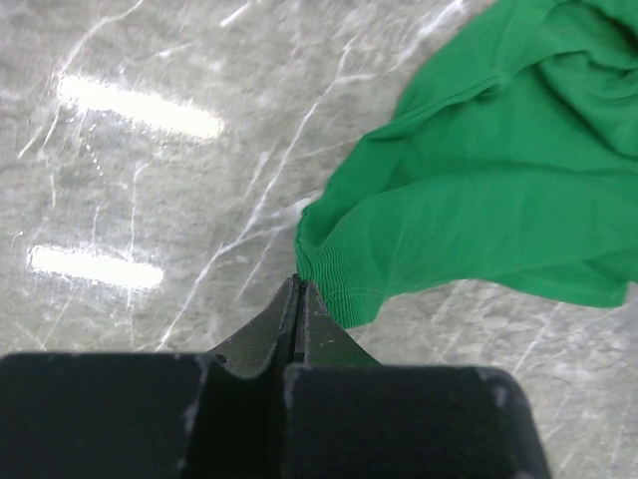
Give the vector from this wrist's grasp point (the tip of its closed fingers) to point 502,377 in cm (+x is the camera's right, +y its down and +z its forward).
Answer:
(2.2, -0.6, -11.6)

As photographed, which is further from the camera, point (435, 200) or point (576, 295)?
point (576, 295)

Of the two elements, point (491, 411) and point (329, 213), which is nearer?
point (491, 411)

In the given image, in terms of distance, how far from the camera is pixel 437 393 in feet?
0.10

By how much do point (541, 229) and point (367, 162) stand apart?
0.492 feet

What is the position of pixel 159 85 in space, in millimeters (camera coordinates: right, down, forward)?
(-101, -100, 248)

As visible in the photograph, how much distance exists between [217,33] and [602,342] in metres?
0.44

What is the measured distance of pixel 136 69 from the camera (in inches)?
9.56

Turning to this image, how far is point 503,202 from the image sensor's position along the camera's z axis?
29.7cm

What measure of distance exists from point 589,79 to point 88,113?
1.198ft

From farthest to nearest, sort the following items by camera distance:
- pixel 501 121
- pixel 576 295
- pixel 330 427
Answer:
1. pixel 576 295
2. pixel 501 121
3. pixel 330 427

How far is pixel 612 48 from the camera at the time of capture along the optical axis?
0.30 metres

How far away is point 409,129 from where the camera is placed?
27.8 cm

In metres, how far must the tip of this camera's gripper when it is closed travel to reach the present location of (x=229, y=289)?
0.14

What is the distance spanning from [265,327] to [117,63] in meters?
0.22

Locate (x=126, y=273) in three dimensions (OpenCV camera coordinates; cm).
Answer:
(-12.9, 2.1, 26.2)

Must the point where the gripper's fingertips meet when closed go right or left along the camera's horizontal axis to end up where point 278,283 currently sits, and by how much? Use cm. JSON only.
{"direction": "left", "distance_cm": 2.3}

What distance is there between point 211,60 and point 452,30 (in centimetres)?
17.9

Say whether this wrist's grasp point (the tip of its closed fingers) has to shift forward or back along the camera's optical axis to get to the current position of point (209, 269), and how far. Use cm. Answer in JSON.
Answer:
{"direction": "forward", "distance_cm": 12.6}

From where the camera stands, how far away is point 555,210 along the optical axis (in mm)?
305

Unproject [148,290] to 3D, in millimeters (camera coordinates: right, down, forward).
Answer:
(-116, 33, 267)

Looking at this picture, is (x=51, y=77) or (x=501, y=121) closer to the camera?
(x=51, y=77)

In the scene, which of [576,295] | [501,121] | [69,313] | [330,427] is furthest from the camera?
[576,295]

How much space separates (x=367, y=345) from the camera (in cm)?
31.7

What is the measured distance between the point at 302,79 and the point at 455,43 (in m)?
0.12

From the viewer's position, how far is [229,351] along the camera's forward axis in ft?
0.27

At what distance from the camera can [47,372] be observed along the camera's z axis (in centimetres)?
3.3
